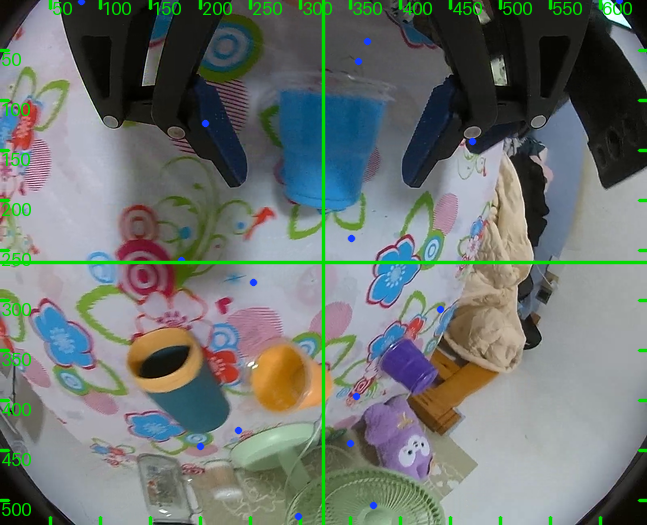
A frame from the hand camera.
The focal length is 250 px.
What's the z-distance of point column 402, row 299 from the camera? 322mm
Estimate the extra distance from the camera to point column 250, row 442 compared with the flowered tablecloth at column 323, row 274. 59mm
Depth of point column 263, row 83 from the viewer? 142mm
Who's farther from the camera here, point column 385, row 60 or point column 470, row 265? Point column 470, row 265
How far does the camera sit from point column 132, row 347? 147mm
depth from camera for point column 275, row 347 237mm
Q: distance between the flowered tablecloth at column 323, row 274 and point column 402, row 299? 146mm
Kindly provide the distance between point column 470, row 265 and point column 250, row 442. 484mm
